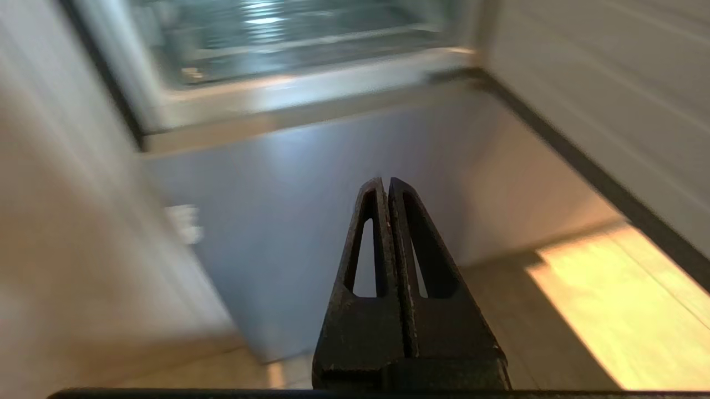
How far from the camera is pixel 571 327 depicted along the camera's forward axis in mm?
1056

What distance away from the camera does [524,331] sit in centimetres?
106.1

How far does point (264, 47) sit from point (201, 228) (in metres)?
0.32

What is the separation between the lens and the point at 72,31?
450mm

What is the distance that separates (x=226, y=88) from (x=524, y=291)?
1067 mm

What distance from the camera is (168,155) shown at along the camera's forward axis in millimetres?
510

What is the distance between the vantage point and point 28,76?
465 millimetres

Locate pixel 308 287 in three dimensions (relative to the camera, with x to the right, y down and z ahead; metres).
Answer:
(-0.113, 0.200, 0.825)

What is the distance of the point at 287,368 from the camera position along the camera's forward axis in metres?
1.00

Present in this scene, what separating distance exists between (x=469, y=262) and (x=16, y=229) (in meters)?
1.06

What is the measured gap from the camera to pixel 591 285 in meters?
1.14

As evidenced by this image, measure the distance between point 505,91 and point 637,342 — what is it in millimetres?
935

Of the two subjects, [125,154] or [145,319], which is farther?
[145,319]

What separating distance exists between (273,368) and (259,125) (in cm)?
75.4

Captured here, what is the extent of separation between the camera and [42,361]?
88.1 centimetres

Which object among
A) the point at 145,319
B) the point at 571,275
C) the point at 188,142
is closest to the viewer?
the point at 188,142

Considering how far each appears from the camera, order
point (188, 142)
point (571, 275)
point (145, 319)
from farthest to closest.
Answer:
point (571, 275)
point (145, 319)
point (188, 142)

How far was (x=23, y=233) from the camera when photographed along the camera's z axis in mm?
602

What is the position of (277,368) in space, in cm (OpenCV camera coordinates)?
(-22.5, 47.5, 100.4)

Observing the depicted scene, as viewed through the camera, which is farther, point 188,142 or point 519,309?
point 519,309

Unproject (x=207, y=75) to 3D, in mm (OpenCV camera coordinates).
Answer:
(-224, -188, 532)

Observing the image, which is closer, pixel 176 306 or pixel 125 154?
pixel 125 154

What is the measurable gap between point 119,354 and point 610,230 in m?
1.60
